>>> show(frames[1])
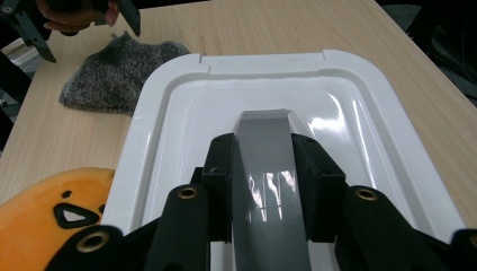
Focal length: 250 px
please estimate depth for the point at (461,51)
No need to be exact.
1281 millimetres

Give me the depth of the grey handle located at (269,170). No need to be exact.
85 millimetres

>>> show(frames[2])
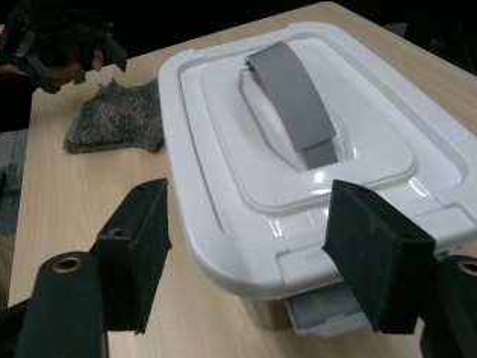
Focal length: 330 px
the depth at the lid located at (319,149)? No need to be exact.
186 millimetres

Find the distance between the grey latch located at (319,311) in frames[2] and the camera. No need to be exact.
161 millimetres

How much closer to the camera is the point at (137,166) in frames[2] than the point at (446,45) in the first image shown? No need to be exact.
930 millimetres

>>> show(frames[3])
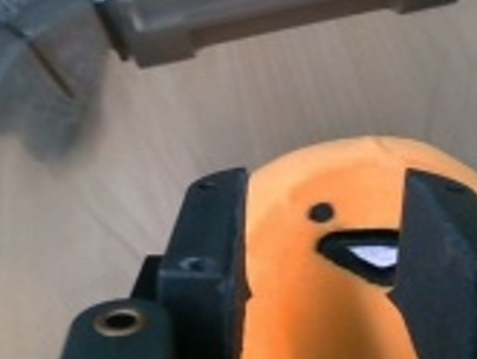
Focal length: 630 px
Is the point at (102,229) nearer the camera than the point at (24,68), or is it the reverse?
the point at (24,68)

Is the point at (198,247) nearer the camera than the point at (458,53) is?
yes

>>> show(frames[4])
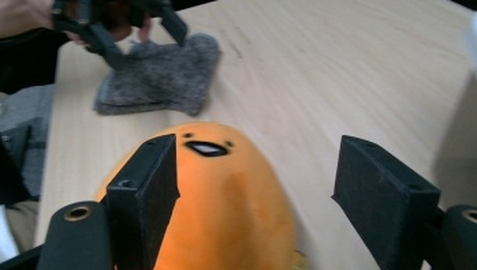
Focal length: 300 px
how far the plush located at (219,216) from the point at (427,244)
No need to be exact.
100 millimetres

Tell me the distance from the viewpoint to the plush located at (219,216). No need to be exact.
153 millimetres

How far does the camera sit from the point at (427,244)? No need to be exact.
71 millimetres

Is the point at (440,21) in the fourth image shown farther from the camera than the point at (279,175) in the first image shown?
yes

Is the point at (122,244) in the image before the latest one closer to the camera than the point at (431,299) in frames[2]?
no

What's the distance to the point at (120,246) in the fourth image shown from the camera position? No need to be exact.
70 millimetres

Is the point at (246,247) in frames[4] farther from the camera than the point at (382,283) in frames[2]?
yes

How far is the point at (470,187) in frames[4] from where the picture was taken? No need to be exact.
248 millimetres

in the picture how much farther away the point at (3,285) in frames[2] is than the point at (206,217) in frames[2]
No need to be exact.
228 millimetres

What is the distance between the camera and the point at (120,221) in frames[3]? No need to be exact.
275 millimetres

